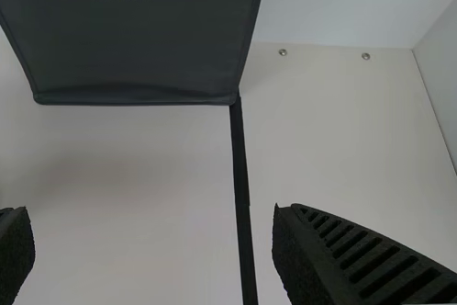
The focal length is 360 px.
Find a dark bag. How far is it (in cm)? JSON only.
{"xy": [95, 37], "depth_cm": 41.5}
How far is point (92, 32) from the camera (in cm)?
40.7
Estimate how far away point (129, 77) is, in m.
0.479
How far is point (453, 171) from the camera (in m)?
0.512
